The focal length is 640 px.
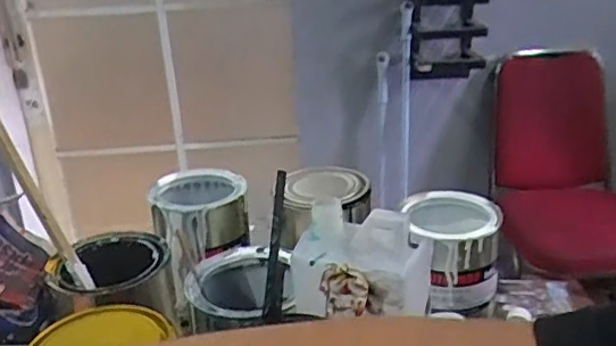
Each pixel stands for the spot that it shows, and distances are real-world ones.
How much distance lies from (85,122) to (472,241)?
1.815 metres

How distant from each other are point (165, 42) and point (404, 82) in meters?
0.731

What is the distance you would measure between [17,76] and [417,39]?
119.6 centimetres

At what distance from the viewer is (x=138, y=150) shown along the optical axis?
2.027 m

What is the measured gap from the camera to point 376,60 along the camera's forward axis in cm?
182.9

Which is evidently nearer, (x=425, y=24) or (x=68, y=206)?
(x=425, y=24)

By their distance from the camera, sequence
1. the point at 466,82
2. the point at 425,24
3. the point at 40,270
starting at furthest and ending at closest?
the point at 466,82
the point at 425,24
the point at 40,270

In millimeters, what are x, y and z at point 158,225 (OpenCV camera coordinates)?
(-164, 58, 697)

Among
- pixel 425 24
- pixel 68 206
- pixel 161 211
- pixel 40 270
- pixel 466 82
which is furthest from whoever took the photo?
pixel 68 206

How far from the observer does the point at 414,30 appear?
174.7 cm

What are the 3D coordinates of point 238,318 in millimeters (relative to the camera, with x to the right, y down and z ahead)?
(-54, 111, 490)

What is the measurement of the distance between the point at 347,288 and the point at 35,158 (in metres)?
1.866

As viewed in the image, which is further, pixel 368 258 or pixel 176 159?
pixel 176 159

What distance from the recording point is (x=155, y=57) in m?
1.988

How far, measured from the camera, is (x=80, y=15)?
185.5 cm

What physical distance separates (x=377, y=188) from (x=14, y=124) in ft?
3.927

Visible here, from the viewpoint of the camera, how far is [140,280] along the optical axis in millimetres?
547

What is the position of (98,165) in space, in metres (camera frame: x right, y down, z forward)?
(-0.665, -0.023, 2.021)

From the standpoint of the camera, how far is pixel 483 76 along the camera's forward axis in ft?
6.330

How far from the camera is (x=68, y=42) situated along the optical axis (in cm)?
193.2

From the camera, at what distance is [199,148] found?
1.955m

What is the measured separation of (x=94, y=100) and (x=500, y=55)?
4.572 feet
